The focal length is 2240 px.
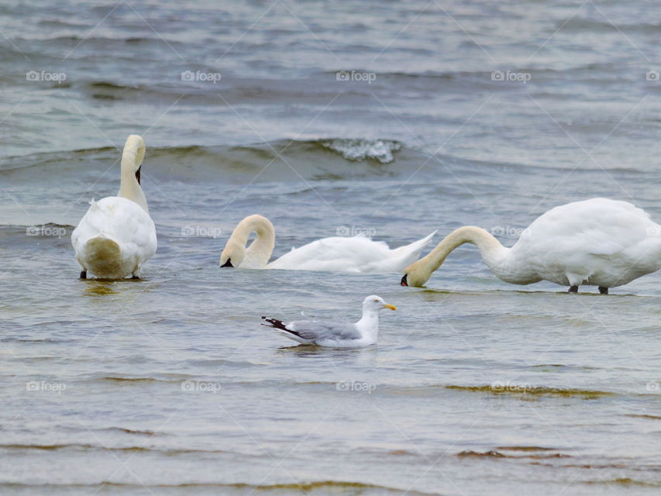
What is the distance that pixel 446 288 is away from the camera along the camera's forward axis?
64.3 ft

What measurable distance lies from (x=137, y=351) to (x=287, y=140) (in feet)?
70.2

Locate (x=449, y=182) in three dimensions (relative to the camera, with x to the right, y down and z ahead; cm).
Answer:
(160, -88, 3006)

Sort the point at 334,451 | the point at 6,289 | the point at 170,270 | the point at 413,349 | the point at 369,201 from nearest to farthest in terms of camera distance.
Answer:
the point at 334,451 < the point at 413,349 < the point at 6,289 < the point at 170,270 < the point at 369,201

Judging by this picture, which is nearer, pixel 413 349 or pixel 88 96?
pixel 413 349

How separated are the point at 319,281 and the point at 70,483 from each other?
1088 centimetres

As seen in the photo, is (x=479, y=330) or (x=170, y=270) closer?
(x=479, y=330)

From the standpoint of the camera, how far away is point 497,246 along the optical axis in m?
19.5

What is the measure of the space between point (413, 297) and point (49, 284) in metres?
2.95

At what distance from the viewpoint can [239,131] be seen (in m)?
35.8

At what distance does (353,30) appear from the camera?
5053cm

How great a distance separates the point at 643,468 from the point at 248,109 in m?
30.3

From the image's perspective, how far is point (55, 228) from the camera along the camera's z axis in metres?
23.8

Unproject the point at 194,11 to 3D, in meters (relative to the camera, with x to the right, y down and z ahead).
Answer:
(-3.19, -5.54, 52.48)

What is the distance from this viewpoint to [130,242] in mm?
18727

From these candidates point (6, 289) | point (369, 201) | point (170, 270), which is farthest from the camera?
point (369, 201)

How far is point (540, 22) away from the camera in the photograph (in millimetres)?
55258

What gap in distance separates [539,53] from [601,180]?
64.2 ft

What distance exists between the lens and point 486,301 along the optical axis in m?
17.5

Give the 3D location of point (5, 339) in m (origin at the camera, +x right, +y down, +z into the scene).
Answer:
(-1.99, 0.56, 13.70)

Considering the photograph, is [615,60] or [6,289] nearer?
[6,289]

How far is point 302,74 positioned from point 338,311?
89.0 feet

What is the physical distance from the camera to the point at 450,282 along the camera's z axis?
20636 mm
